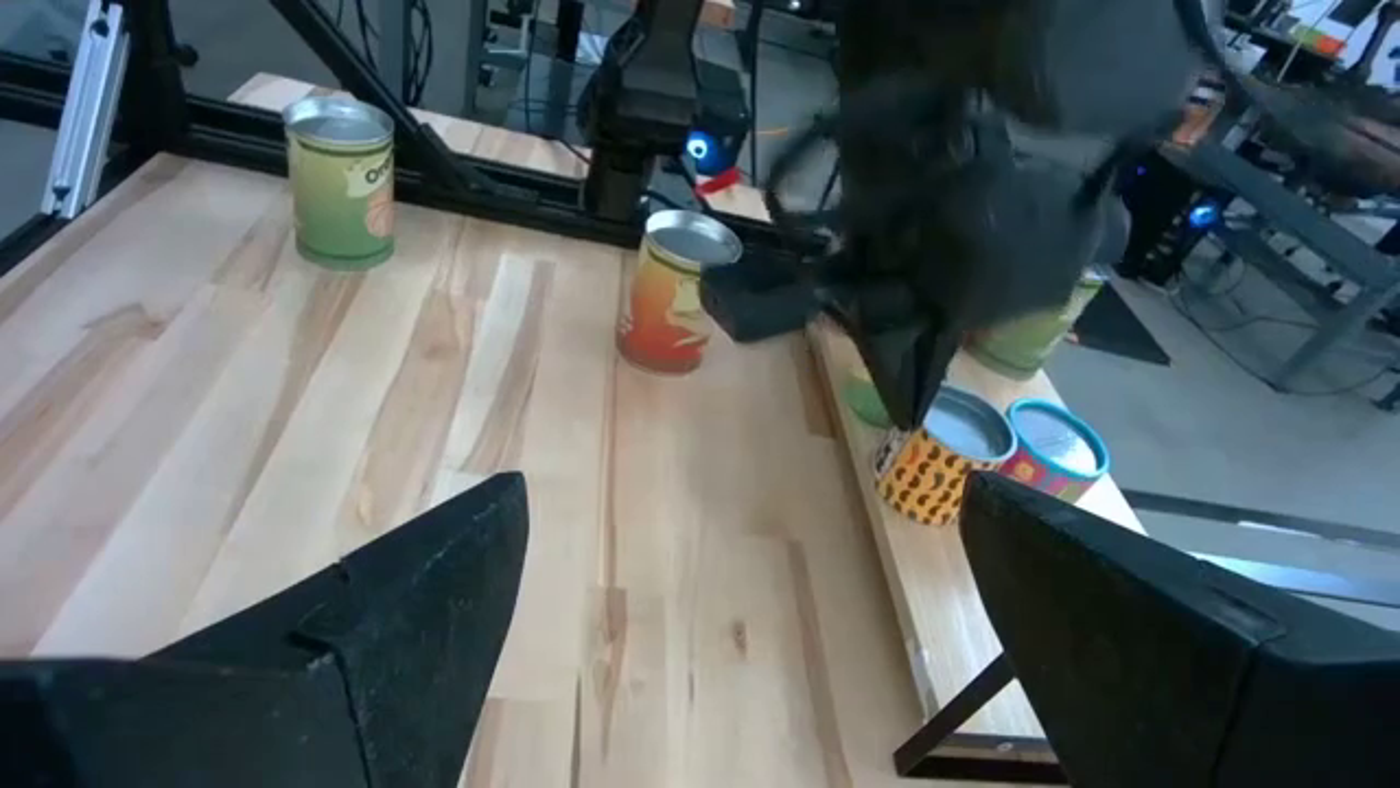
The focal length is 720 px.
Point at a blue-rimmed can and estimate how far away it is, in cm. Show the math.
Location: (1057, 462)
Opposite edges: (1015, 434), (1108, 471)
Size in the image = √((1108 − 1015)² + (471 − 434)²) = 100 px
True size ≈ 5.6 cm
Depth = focal length × true size / size in the image = 720 × 5.6 / 100 = 40.3 cm
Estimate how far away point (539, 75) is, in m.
2.64
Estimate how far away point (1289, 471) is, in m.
2.27
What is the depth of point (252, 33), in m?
2.18
